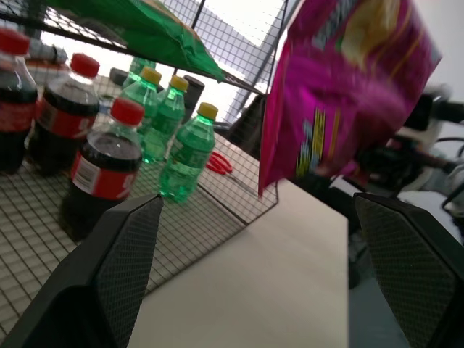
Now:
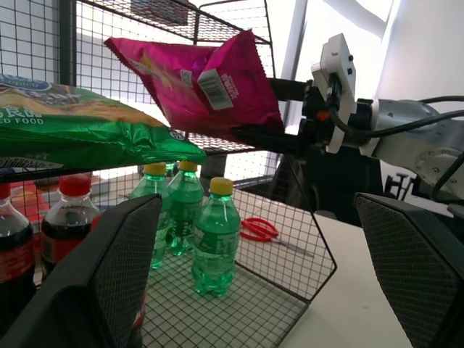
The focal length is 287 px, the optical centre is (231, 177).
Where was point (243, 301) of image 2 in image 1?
[196, 210]
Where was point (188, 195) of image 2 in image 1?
[173, 111]
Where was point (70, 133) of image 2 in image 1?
[149, 21]
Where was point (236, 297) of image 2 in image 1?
[192, 206]
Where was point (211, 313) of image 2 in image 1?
[170, 211]
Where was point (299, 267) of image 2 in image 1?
[244, 199]
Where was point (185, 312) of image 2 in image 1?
hidden
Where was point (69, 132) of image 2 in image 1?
[148, 19]
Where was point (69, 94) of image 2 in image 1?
out of view
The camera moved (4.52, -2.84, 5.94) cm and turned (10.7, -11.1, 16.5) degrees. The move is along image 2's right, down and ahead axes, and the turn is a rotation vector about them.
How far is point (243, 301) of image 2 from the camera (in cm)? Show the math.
Match in image 1: (196, 210)
Lens distortion: small
Without the rotation = (196, 210) rotated by (-10.7, 11.1, -16.5) degrees = (270, 266)
Parallax in y = 266 - 301 = -35 px
Pixels from centre = 266 - 177 = 89 px
Depth = (focal length * move down - pixels from centre * move ahead) / parallax = (287 * (-2.84) - 89 * 5.94) / (-35) = (-815.08 - 528.66) / (-35) = -1343.74 / (-35) = 38.4 cm
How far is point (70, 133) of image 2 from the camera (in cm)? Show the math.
Match in image 1: (149, 21)
Lens distortion: small
Without the rotation = (149, 21) rotated by (-10.7, 11.1, -16.5) degrees = (181, 108)
Parallax in x = 181 - 70 = 111 px
Pixels from centre = 181 - 231 = -50 px
Depth = (focal length * move right - pixels from centre * move ahead) / parallax = (287 * 4.52 - (-50) * 5.94) / 111 = (1297.24 - (-297)) / 111 = 1594.24 / 111 = 14.4 cm
